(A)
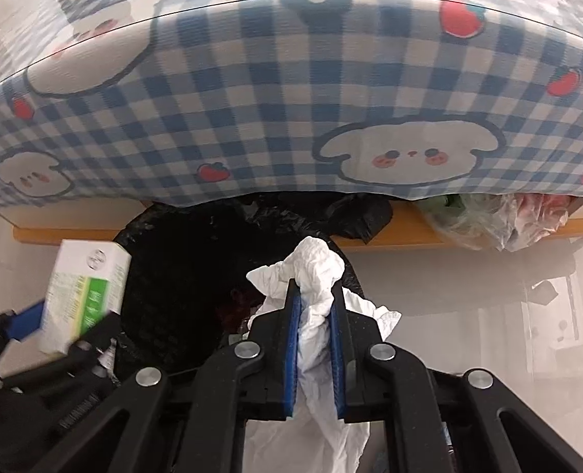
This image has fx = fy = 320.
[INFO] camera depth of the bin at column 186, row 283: 15.4 inches.
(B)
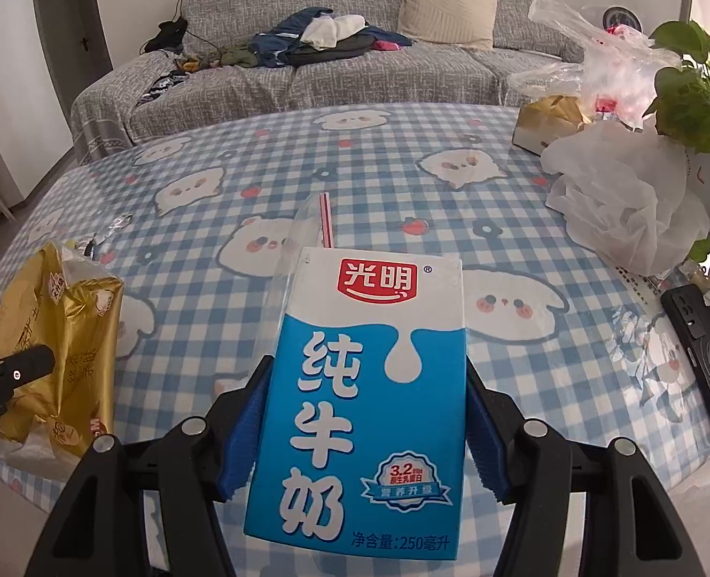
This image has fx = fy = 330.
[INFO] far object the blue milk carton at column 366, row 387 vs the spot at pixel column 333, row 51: The spot at pixel column 333, row 51.
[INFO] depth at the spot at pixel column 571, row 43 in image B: 40.8 inches.
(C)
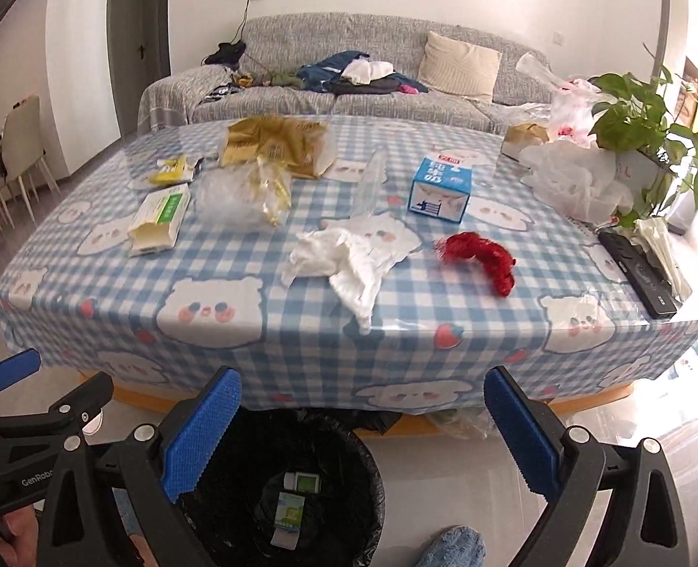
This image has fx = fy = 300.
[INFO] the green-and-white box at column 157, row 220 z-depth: 10.9 inches.
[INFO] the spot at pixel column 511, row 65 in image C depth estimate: 49.8 inches.
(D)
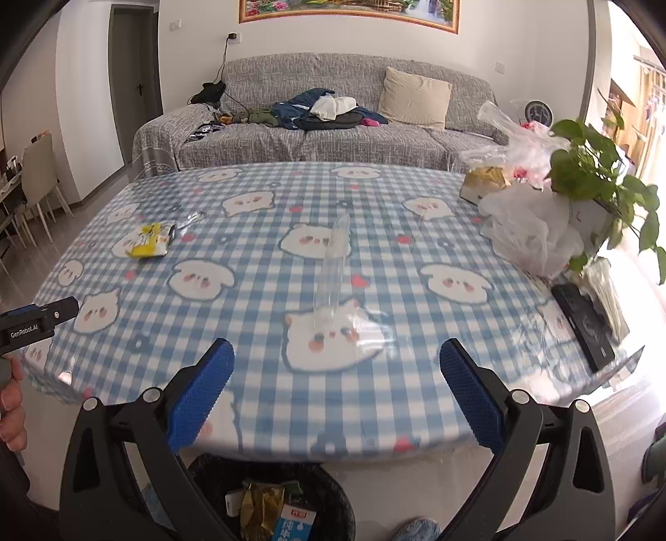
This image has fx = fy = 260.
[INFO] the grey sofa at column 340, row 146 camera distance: 39.9 inches.
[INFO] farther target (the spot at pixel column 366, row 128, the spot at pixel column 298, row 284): The spot at pixel column 366, row 128.
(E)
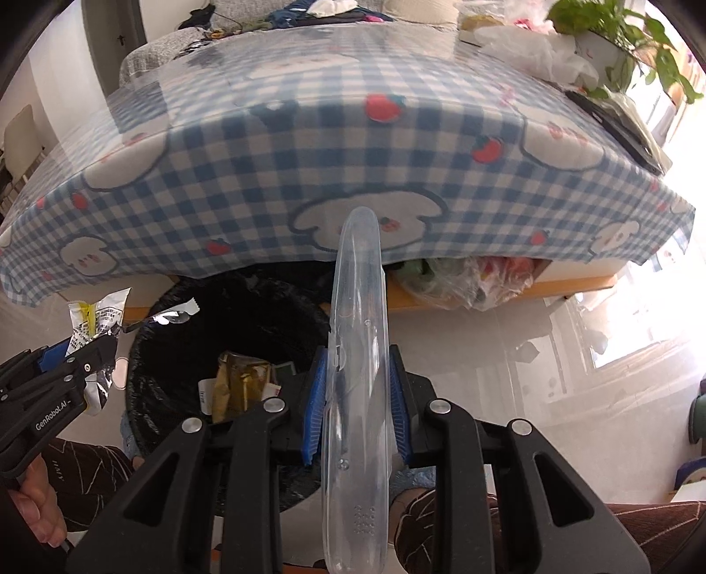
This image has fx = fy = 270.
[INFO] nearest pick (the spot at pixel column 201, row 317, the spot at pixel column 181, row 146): The spot at pixel column 181, row 146.
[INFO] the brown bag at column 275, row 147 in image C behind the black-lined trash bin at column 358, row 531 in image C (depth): 3.8 inches.
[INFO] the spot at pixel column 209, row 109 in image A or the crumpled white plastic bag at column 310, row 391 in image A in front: The crumpled white plastic bag at column 310, row 391 in image A.
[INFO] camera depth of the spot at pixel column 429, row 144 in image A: 7.1 inches.
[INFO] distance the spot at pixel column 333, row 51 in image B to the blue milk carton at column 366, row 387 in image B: 45.2 inches.
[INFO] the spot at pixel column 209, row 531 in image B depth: 1.7 inches.
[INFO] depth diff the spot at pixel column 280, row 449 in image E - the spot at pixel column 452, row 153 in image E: -3.9 inches.
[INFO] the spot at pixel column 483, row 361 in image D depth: 9.2 inches.
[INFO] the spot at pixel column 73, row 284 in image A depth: 7.4 inches.
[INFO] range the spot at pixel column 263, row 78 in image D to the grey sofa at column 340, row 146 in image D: 34.7 inches.
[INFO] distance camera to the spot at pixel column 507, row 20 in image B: 40.9 inches.
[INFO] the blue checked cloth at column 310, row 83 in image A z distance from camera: 5.6 inches.
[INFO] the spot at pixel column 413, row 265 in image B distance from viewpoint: 4.8 inches.
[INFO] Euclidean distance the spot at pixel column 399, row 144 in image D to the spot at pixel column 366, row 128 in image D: 8.1 inches.
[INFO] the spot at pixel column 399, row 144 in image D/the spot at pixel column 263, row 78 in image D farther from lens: The spot at pixel column 263, row 78 in image D.
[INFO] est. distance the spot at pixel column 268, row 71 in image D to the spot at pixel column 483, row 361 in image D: 71.1 inches.
